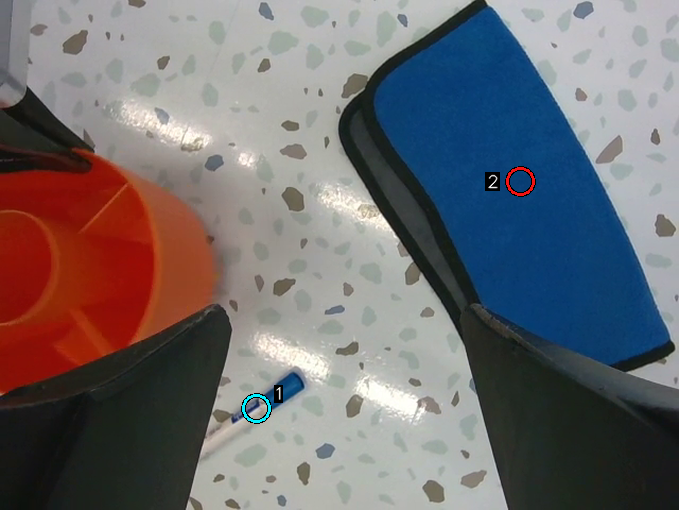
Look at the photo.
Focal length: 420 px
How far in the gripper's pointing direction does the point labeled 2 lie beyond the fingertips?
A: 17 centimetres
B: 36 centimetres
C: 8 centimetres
A: 17 centimetres

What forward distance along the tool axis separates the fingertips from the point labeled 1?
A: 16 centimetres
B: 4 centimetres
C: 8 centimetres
B: 4 centimetres

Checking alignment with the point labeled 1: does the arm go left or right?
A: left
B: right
A: left

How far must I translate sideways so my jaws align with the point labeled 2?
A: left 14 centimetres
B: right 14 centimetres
B: right 14 centimetres

